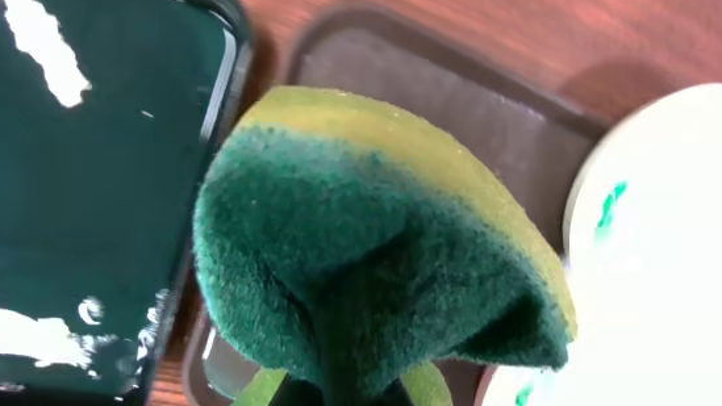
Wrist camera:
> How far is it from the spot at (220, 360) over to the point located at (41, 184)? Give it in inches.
6.3 in
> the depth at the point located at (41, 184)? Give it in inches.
9.3 in
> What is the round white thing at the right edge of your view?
Possibly a plate or bowl
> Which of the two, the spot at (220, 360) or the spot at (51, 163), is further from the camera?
the spot at (220, 360)
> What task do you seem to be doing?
I seem to be holding up a green and yellow cloth or sponge, perhaps to wipe or move it.
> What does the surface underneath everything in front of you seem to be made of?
Reddish-brown wood
